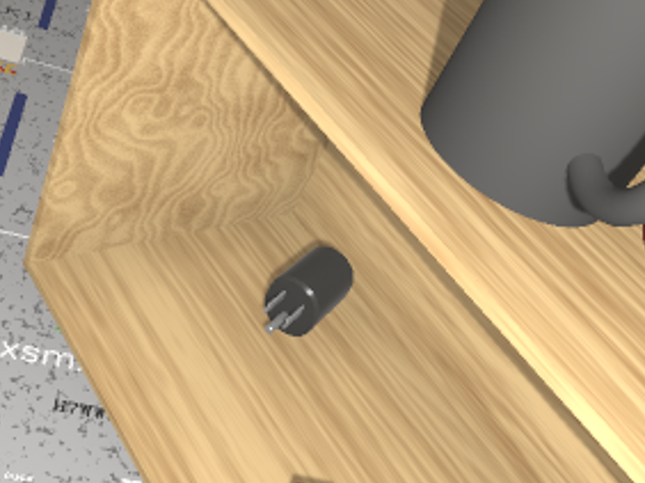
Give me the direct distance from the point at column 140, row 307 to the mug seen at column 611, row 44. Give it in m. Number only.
0.289
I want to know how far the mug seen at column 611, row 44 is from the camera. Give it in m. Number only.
0.219
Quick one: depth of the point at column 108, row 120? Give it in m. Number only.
0.386
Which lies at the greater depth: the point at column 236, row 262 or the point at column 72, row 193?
point at column 236, row 262
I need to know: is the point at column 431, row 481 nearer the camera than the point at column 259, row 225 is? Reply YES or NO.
YES
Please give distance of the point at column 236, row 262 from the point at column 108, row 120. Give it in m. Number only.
0.136
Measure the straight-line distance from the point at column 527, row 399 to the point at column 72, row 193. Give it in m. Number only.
0.251
